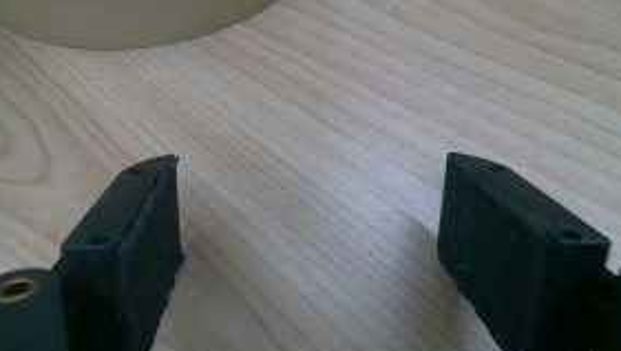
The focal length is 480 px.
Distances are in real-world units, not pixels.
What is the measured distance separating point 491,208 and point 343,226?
4.1 centimetres

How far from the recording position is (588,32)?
0.483ft

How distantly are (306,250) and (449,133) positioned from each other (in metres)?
0.049

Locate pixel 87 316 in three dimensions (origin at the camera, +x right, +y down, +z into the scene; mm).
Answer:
(-29, 18, 61)

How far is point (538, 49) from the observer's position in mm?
142

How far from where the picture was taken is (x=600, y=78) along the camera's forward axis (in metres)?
0.139

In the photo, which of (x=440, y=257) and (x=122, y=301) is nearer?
(x=122, y=301)

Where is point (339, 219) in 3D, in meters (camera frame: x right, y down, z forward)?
(0.006, 0.010, 0.112)

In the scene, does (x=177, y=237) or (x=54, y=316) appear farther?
(x=177, y=237)

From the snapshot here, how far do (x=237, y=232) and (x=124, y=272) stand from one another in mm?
49

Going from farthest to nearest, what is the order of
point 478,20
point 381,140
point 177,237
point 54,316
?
point 478,20, point 381,140, point 177,237, point 54,316

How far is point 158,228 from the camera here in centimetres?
7.6

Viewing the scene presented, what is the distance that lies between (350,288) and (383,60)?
2.59 inches

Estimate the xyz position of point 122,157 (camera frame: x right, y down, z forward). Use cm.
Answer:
(-4.7, -0.4, 11.6)

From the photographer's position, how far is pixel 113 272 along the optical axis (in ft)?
0.197

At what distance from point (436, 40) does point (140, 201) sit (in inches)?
4.06

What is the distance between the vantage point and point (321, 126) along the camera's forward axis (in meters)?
0.124

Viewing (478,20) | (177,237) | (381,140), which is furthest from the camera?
(478,20)

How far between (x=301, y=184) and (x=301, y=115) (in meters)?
0.020

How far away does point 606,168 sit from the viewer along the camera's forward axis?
124mm

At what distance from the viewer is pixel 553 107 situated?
13.3 cm

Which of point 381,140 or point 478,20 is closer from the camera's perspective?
point 381,140

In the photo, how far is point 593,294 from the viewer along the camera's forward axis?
0.067 metres
